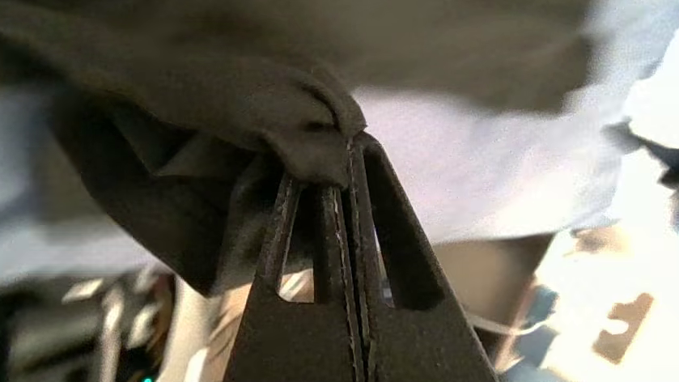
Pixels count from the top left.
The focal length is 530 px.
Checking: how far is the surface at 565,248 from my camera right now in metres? ~1.35 m
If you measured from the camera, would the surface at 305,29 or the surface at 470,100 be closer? The surface at 305,29
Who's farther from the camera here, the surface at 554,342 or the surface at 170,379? The surface at 554,342
